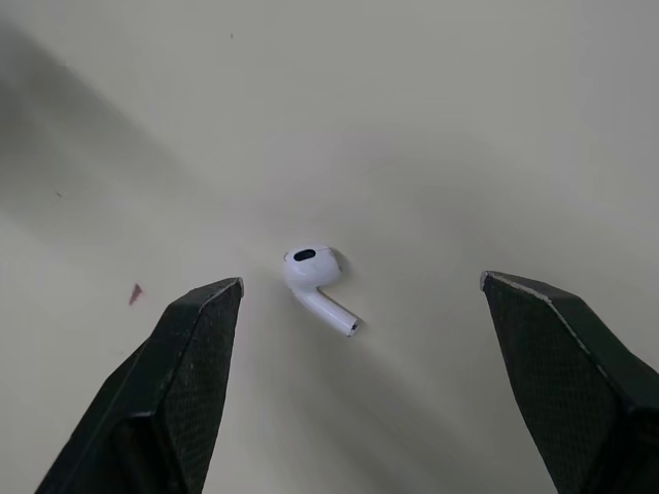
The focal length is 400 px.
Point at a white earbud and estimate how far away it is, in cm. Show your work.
Position in the image: (312, 268)
Edge pixels: (302, 247), (333, 327)
Span in pixels = sqrt((333 - 302)^2 + (327 - 247)^2) = 86 px
Physical span: about 2.8 cm
Depth = focal length * physical span / span in pixels = 400 * 2.8 / 86 = 13.0 cm
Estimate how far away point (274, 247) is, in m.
0.14
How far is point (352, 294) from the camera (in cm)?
13.5
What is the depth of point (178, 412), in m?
0.06
